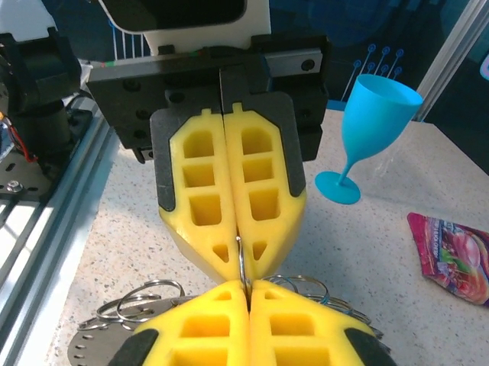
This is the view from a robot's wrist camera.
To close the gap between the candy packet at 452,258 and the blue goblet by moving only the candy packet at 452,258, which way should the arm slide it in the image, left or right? Left.
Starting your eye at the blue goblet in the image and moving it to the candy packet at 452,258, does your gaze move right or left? Right.
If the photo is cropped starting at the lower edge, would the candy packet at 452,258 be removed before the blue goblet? Yes.
